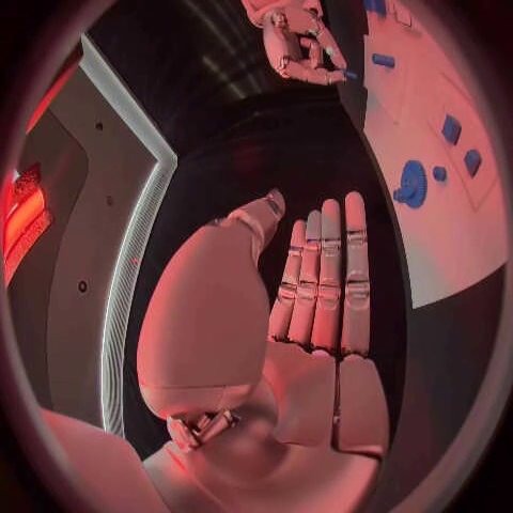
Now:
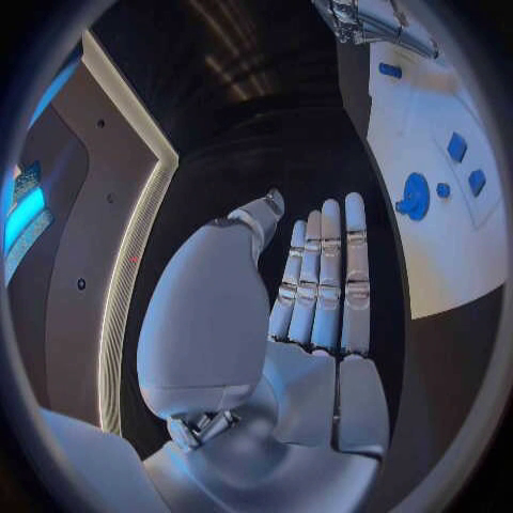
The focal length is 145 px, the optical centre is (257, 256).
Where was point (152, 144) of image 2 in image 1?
[150, 145]
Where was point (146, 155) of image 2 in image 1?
[145, 156]
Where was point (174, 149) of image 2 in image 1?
[173, 149]
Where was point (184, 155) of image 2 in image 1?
[183, 156]
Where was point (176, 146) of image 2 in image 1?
[175, 147]
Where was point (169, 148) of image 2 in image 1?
[168, 148]
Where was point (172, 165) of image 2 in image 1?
[171, 165]
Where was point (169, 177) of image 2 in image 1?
[168, 178]
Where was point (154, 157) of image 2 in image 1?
[153, 158]
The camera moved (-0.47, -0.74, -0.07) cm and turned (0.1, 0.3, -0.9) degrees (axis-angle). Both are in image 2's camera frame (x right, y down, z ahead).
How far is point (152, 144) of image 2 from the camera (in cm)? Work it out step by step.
Same point in image 1: (150, 145)
Lens distortion: too large to triangulate
Depth ≈ 114.9 cm
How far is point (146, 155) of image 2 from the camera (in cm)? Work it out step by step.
Same point in image 1: (145, 156)
Lens distortion: too large to triangulate
Depth ≈ 113.6 cm
